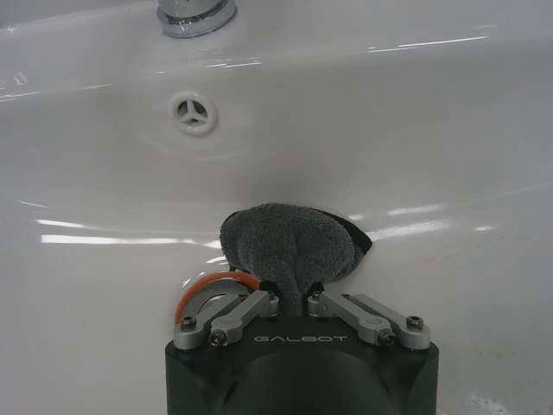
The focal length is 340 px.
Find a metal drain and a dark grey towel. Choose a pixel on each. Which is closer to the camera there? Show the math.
Metal drain: at (193, 111), depth ≈ 20.3 cm
Dark grey towel: at (295, 246), depth ≈ 17.7 cm
Depths: 17.7 < 20.3
Answer: dark grey towel
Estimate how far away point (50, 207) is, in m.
0.26
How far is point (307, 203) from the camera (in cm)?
23.6
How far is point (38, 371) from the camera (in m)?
0.24
